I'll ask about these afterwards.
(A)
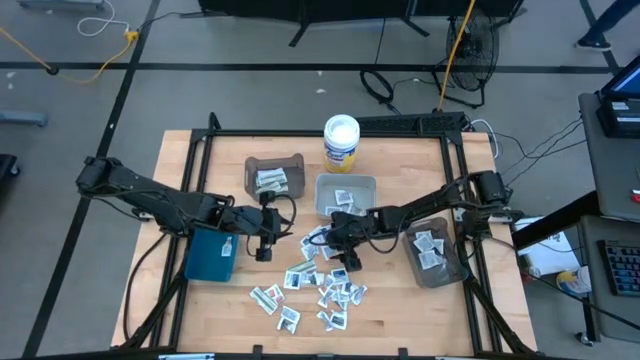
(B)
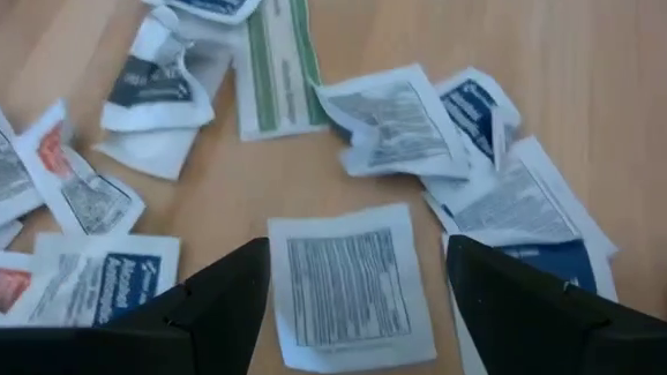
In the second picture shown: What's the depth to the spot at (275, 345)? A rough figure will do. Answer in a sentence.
The camera is 119 mm from the spot at (275, 345).
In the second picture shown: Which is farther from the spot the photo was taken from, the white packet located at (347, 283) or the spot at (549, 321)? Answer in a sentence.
It would be the white packet located at (347, 283).
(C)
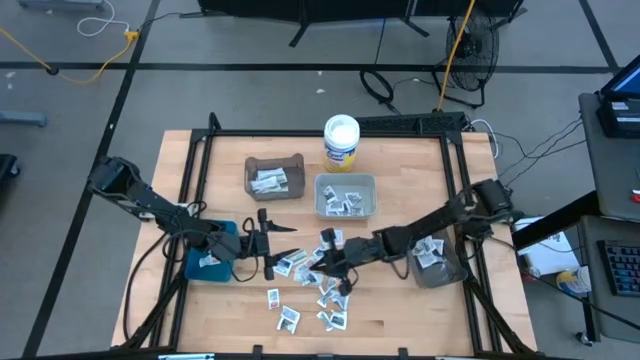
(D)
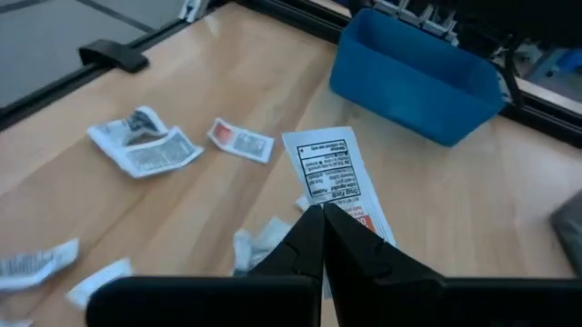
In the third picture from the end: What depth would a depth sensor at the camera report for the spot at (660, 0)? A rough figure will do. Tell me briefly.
173 mm or so.
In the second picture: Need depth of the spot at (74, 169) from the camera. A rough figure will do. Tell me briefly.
About 133 mm from the camera.
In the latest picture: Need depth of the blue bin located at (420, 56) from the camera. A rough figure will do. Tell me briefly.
Estimated at 393 mm.
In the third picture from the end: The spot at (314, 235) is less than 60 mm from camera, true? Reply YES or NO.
NO
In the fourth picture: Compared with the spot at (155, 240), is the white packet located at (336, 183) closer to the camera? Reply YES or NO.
YES
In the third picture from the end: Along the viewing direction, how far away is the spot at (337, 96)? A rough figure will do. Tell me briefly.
148 mm or so.
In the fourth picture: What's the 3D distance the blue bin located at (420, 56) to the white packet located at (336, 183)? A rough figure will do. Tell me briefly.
Around 346 mm.
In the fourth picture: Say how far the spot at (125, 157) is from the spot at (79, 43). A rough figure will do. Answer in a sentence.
It comes to 1671 mm.
